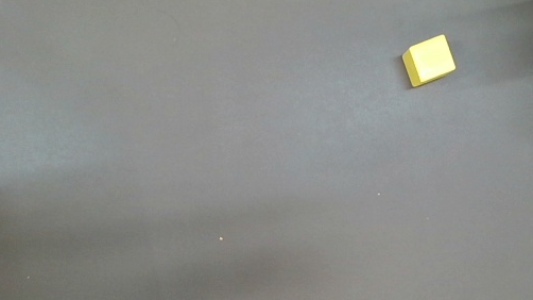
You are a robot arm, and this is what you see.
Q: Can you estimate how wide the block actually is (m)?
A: 0.063 m.
